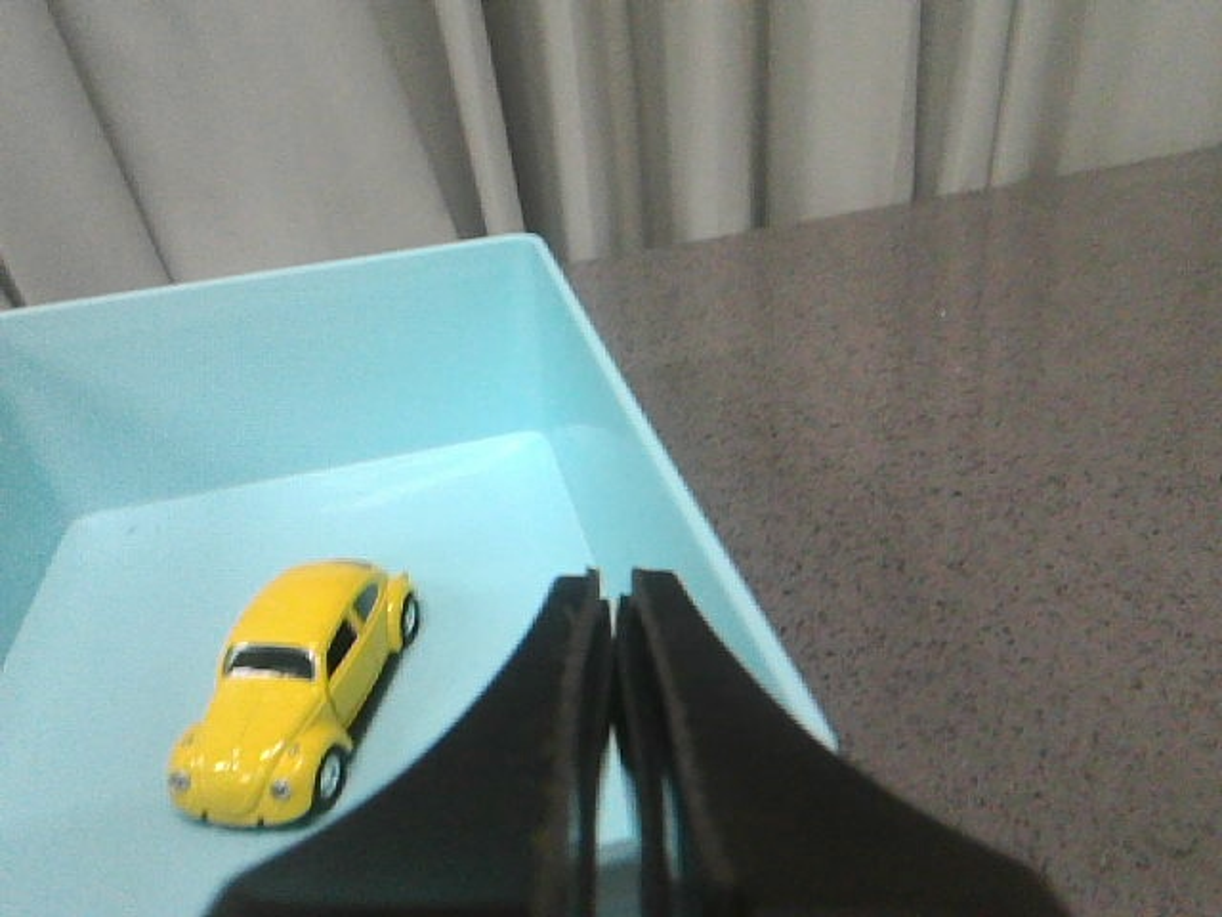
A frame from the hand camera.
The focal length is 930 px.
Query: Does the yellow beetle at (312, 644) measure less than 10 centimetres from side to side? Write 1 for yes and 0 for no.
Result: 1
